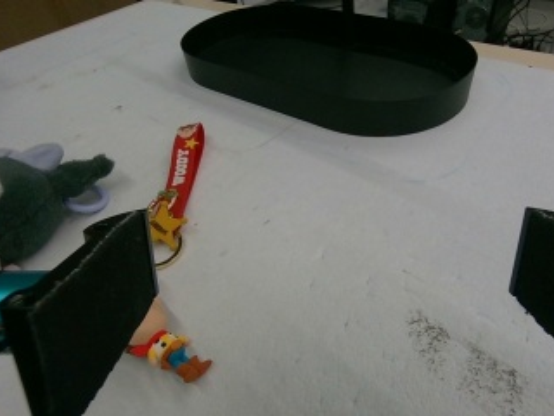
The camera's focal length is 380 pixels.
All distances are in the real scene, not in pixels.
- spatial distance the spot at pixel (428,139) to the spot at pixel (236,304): 182 millimetres.
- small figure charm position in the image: (168,347)
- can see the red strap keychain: True.
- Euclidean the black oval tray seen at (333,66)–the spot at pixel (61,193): 264 millimetres.
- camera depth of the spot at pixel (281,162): 271 millimetres.
